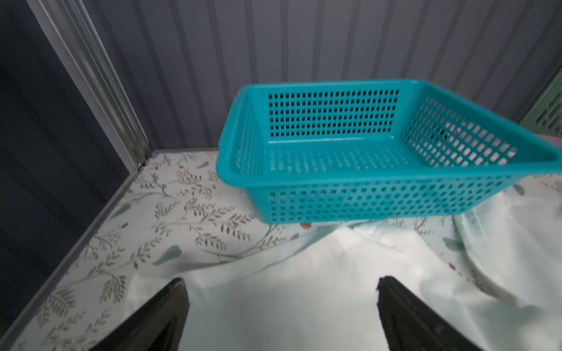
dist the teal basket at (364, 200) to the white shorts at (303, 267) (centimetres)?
9.9 cm

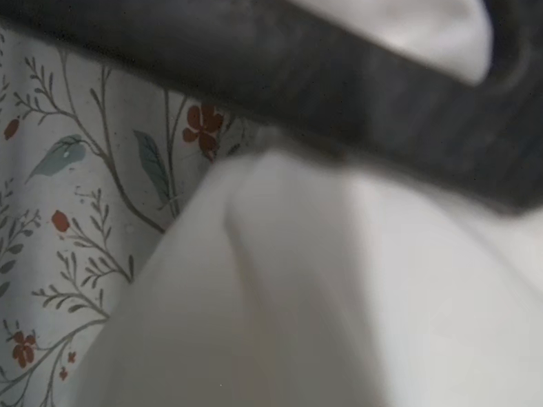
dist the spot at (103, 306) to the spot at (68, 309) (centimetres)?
1.7 cm

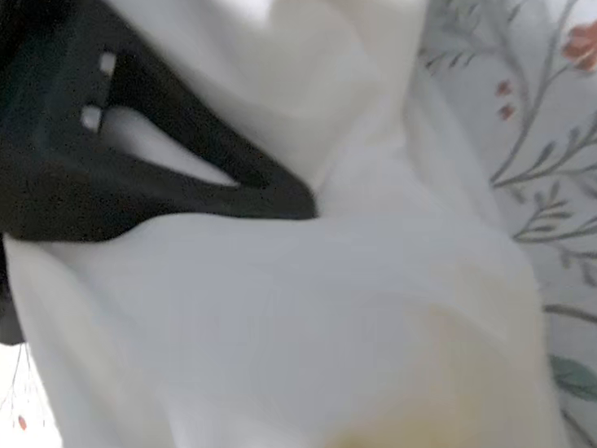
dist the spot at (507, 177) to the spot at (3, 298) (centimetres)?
14.3 cm

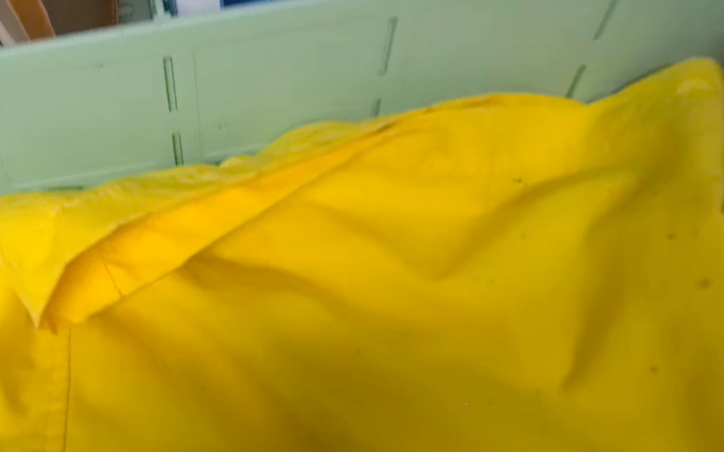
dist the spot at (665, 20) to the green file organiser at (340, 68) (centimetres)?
11.8 cm

